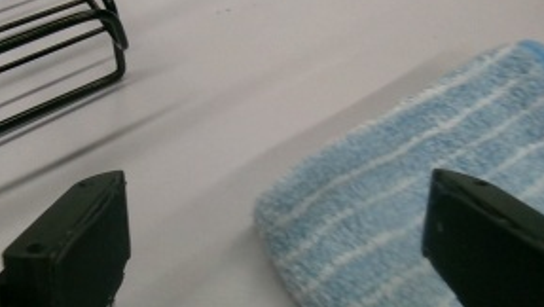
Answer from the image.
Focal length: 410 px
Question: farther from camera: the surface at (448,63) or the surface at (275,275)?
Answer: The surface at (448,63)

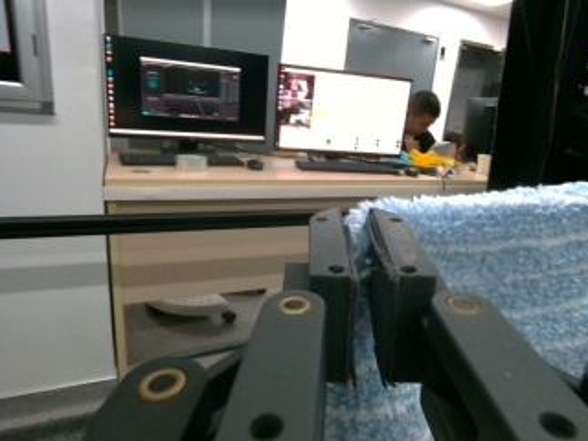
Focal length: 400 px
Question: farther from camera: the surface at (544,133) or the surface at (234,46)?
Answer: The surface at (234,46)

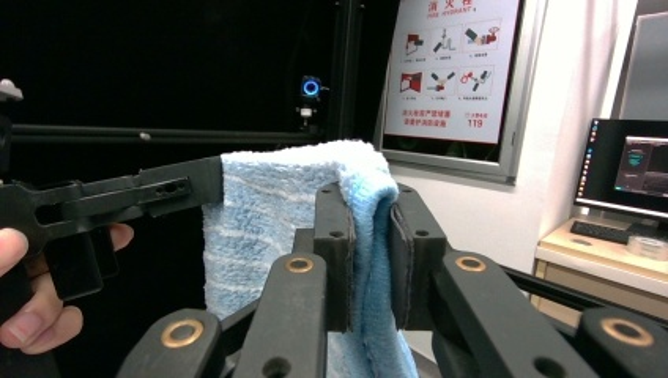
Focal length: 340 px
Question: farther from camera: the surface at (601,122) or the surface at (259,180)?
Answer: The surface at (601,122)

